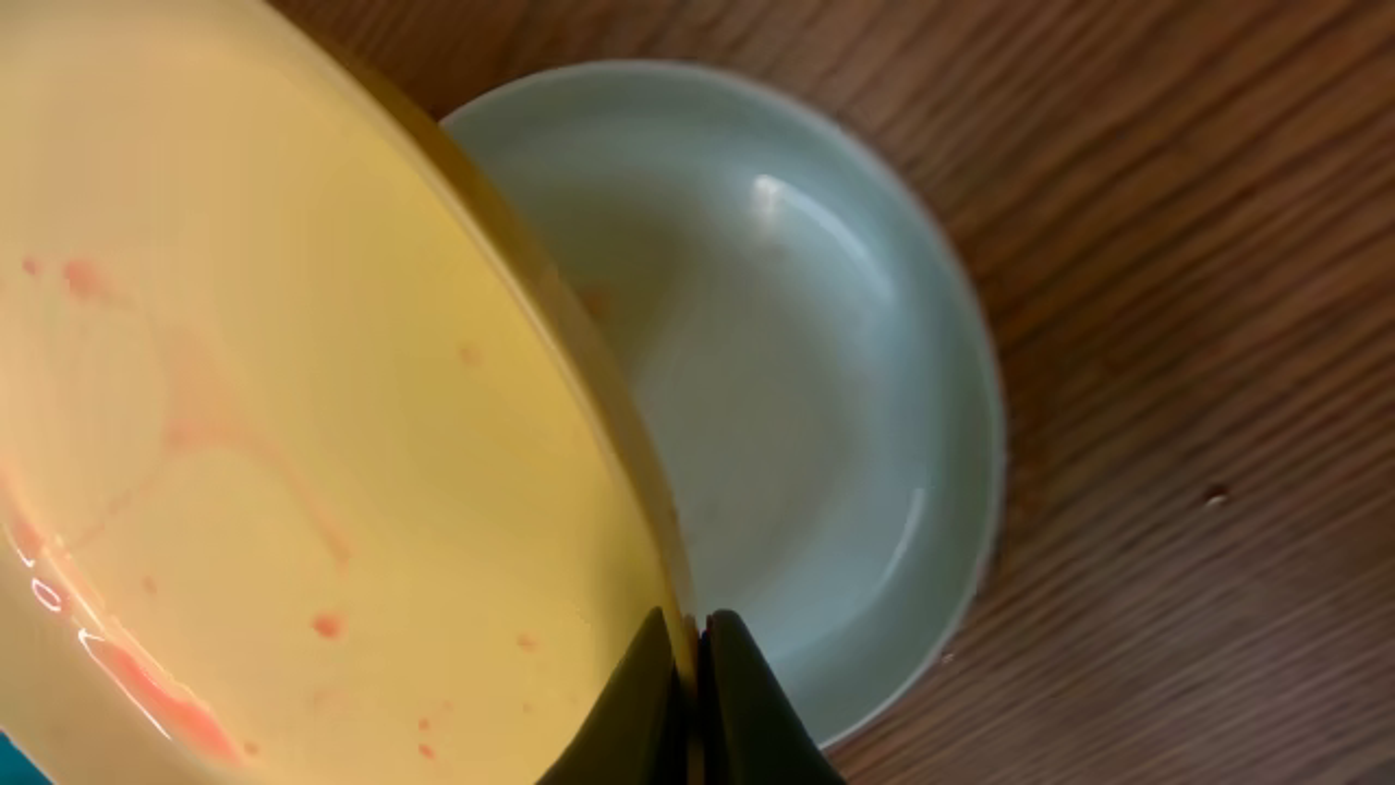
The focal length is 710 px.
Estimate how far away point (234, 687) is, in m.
0.151
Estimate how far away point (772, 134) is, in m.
0.169
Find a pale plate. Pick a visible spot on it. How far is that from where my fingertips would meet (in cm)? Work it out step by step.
Where the fingertips would meet: at (689, 649), depth ~ 9.5 cm
Pale plate: at (753, 254), depth ~ 18.0 cm
Ahead = object depth - fingertip depth = 18.0 - 9.5 = 8.5 cm
Right of the fingertips ~ 1.6 cm
Down from the fingertips ~ -6.9 cm
Distance = sqrt(ahead**2 + right**2 + down**2) = sqrt(8.5**2 + 1.6**2 + (-6.9)**2) = 11.1 cm
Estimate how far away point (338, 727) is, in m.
0.142
